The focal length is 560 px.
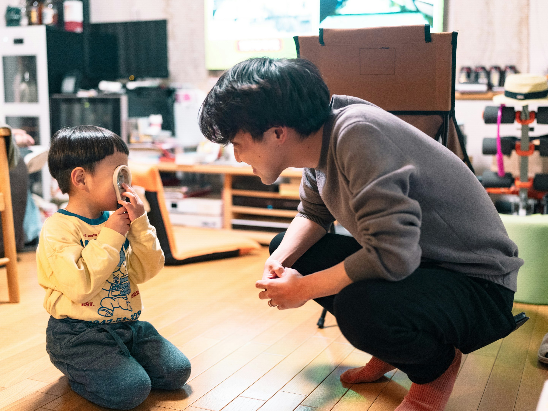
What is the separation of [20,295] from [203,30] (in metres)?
2.33

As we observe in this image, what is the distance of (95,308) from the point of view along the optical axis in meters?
1.37

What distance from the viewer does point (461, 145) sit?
169cm

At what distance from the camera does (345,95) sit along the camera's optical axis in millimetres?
1405

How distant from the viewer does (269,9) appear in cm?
359

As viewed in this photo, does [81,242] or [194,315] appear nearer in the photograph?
[81,242]

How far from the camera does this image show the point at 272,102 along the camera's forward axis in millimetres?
1022

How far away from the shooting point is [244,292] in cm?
231

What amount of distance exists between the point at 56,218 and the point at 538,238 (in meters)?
1.66

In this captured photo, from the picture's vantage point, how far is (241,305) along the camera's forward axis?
83.4 inches

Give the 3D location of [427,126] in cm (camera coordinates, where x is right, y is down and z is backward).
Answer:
(47, -24, -172)

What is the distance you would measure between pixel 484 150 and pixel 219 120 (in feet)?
6.23

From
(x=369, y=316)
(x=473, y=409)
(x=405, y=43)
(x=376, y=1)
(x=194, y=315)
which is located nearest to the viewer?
(x=369, y=316)

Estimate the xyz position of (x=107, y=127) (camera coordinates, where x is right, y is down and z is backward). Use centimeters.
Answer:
(-112, -53, -376)

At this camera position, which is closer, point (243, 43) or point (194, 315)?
point (194, 315)

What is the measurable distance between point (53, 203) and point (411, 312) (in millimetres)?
2989

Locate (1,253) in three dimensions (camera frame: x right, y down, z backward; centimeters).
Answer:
(-130, 23, -266)

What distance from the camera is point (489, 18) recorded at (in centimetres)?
319

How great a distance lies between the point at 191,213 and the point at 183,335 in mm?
1710

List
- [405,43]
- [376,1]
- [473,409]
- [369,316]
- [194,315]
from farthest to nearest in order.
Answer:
[376,1]
[194,315]
[405,43]
[473,409]
[369,316]

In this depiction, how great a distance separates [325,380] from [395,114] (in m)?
0.83

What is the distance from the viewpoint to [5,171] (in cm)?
209

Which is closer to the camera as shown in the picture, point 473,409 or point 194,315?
point 473,409
